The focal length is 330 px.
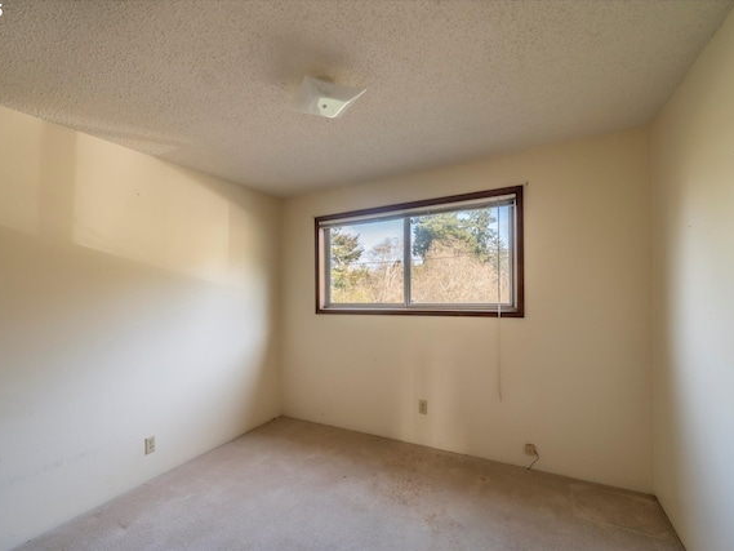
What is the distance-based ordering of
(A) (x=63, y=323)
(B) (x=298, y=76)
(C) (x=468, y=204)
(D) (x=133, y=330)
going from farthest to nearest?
(C) (x=468, y=204) → (D) (x=133, y=330) → (A) (x=63, y=323) → (B) (x=298, y=76)

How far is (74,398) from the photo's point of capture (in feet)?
6.32

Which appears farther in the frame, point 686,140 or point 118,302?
point 118,302

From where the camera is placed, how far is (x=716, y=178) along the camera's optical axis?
1.43m

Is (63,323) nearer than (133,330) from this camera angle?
Yes

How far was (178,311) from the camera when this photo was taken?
2565 mm

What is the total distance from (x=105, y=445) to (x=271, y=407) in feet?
5.11

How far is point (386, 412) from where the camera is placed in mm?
2994

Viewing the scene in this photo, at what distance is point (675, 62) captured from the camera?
5.10ft

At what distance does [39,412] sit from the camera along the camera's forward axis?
1.78 meters

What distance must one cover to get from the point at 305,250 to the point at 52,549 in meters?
2.66

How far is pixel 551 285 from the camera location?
240cm

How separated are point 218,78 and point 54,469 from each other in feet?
7.71

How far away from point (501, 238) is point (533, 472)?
5.64ft

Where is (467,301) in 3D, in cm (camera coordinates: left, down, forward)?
(-82, 21, 274)

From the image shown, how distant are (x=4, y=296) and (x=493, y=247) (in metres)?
3.11

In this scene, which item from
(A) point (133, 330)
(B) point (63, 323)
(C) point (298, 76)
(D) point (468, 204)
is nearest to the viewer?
(C) point (298, 76)

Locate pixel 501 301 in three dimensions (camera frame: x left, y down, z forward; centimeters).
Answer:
(-104, 20, 260)

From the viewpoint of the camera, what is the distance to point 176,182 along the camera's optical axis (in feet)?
8.44

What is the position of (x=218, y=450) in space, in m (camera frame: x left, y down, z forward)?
(1.26, 1.48, 2.73)

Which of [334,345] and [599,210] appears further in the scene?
[334,345]

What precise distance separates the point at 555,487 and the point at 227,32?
10.2ft

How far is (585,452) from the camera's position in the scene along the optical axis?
2284 mm
